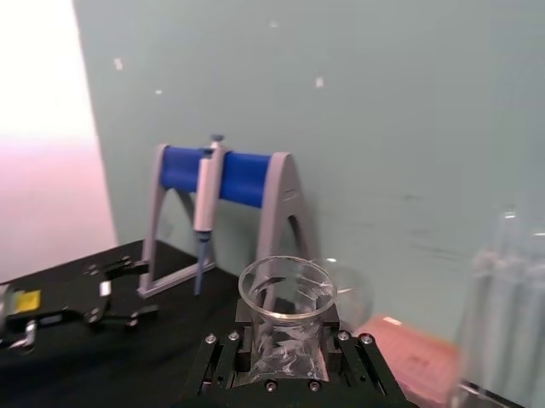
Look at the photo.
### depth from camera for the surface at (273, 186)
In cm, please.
40.9 centimetres.

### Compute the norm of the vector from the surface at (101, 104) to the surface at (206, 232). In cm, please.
69.1 centimetres.

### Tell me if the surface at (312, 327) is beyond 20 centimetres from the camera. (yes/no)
No.

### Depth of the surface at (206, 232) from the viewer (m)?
0.475 metres.

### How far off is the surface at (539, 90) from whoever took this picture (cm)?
29.9 centimetres.

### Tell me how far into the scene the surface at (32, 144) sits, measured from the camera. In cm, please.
90.4 centimetres.

